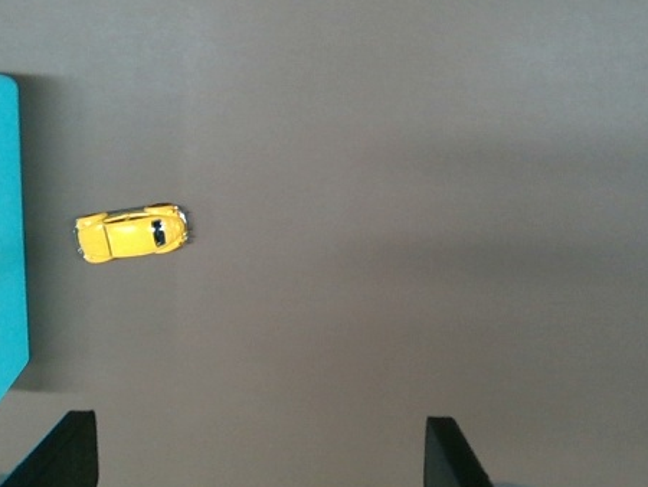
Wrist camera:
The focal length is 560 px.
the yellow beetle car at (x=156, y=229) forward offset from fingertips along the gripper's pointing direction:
380 millimetres
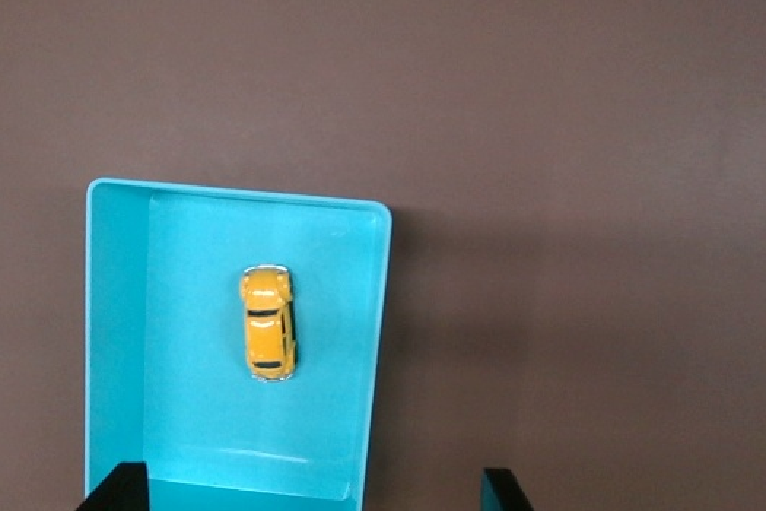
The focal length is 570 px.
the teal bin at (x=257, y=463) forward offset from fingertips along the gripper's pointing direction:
408 millimetres
